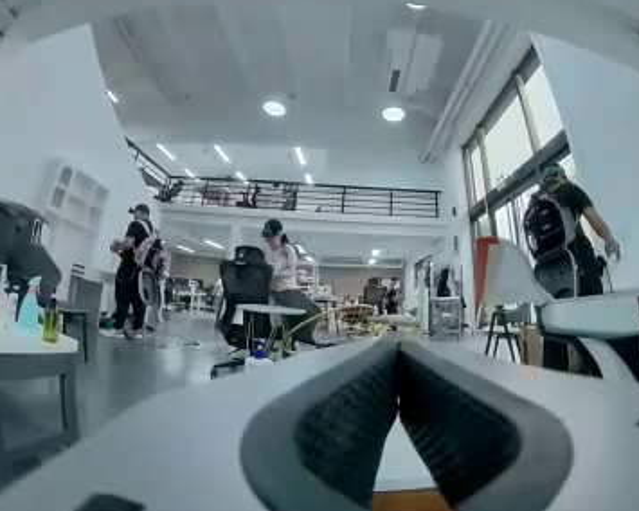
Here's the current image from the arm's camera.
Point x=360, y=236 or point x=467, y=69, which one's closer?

point x=467, y=69

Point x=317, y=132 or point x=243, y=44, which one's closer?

point x=243, y=44

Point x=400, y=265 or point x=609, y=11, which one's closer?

point x=609, y=11

